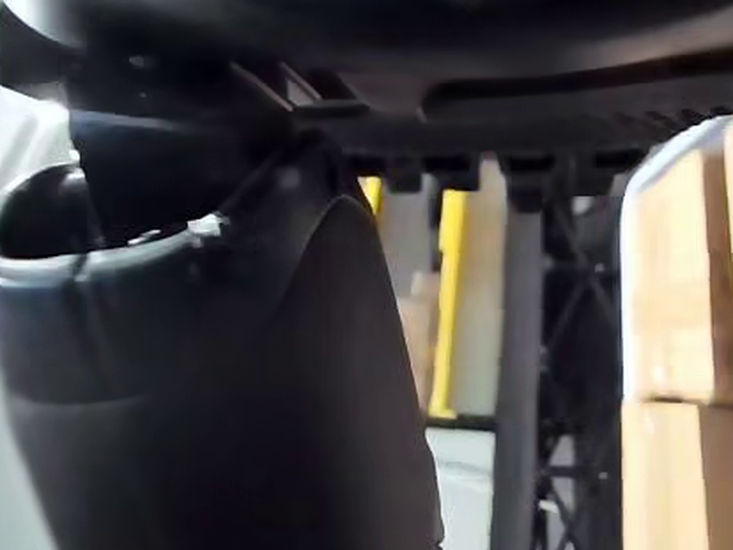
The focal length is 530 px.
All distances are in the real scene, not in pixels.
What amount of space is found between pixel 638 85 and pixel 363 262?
42 millimetres

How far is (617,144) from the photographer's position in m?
0.075

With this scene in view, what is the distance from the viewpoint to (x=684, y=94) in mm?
60

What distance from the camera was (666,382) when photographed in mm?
410

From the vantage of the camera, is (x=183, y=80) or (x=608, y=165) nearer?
(x=183, y=80)

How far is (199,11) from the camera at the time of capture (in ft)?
0.177

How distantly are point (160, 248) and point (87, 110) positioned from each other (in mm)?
22

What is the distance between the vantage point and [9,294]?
56mm

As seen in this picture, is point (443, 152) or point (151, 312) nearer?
point (151, 312)

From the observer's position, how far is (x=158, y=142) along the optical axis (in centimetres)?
6.5

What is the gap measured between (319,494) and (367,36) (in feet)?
0.180

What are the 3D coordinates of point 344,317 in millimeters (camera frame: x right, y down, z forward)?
(-3, 5, 69)

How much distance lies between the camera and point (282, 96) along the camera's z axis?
6.4 cm

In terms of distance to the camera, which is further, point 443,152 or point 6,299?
point 443,152

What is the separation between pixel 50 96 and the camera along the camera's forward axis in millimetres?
67

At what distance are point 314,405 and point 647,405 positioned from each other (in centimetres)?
44.3

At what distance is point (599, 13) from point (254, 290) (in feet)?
0.152

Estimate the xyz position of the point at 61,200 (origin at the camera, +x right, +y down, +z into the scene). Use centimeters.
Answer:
(-3.6, -0.9, 6.8)

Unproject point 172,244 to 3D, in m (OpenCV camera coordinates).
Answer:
(-0.019, -0.003, 0.056)

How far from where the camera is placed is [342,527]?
0.243 feet

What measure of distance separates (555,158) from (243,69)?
4.9cm
